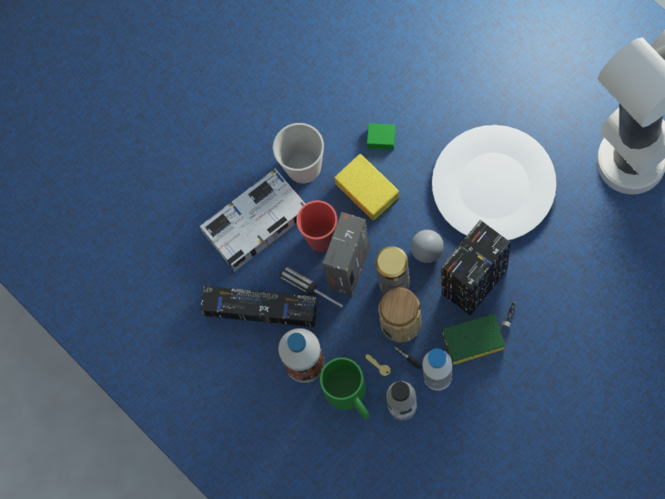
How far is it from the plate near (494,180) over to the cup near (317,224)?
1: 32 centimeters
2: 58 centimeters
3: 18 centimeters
1

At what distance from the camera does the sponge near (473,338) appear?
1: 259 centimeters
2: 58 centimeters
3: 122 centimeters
1

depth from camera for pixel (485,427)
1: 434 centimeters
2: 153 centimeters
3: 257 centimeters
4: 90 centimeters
3

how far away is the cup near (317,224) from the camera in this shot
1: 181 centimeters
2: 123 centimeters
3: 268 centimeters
3

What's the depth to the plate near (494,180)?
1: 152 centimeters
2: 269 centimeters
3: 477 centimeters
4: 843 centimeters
2

